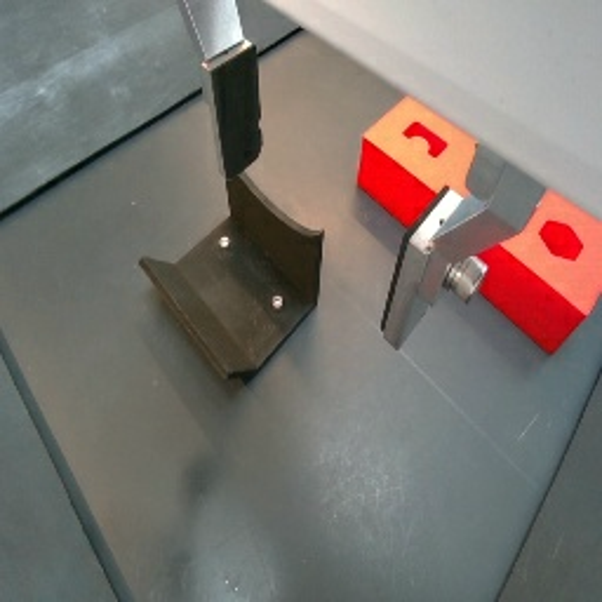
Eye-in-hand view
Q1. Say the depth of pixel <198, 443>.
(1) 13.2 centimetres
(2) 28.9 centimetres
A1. 2

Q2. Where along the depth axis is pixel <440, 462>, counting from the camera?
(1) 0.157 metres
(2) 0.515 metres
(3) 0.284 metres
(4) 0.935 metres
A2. 3

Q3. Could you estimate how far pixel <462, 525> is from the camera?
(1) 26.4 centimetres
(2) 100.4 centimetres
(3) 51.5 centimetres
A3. 1

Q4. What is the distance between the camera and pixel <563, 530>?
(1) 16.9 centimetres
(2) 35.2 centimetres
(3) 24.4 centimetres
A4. 3

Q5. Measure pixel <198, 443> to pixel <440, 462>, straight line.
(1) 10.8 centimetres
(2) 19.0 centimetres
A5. 2

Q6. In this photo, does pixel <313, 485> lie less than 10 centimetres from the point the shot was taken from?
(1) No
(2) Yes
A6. 1

